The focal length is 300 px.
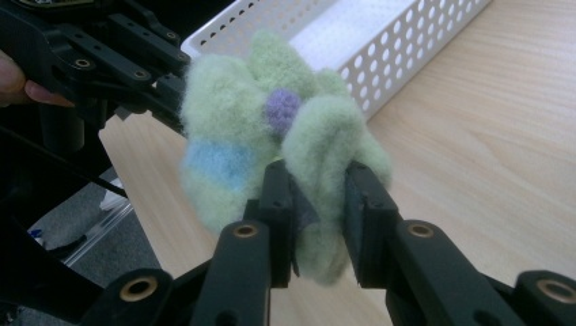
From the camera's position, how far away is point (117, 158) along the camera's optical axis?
409 mm

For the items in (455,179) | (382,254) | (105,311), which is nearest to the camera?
(105,311)

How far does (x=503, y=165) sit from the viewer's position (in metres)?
0.207

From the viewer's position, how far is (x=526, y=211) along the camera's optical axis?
0.186 m

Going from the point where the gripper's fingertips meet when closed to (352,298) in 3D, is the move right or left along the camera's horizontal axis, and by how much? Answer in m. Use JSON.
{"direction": "right", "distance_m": 0.034}

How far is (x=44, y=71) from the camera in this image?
0.142m

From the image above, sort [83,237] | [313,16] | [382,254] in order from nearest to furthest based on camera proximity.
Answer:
[382,254] → [313,16] → [83,237]

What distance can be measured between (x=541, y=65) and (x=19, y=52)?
1.162 feet

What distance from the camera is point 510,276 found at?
0.559 feet

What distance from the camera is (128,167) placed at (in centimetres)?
38.5

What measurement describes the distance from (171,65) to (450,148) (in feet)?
0.681

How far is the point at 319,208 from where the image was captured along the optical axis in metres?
0.085

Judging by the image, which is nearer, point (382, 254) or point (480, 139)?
point (382, 254)

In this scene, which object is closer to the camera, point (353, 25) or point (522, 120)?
point (522, 120)

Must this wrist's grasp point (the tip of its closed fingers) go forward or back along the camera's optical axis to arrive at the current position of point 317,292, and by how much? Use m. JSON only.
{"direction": "forward", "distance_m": 0.094}

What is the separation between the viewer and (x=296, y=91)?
0.095 metres

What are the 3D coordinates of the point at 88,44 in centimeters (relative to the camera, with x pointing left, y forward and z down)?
(9.6, 14.1, -5.7)

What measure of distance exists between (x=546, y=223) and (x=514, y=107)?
9.6 cm

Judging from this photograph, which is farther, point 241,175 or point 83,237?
point 83,237

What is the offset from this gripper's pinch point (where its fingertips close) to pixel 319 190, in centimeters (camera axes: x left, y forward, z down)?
(0.0, -2.8, 0.1)

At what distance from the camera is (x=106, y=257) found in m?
1.223

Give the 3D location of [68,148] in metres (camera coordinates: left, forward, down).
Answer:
(0.160, 0.214, -0.010)

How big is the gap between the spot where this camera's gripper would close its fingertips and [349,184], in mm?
33

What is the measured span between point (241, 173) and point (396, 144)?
0.629 feet

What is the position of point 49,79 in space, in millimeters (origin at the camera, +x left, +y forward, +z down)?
(116, 143, -41)

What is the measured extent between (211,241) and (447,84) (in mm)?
255

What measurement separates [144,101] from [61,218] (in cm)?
177.4
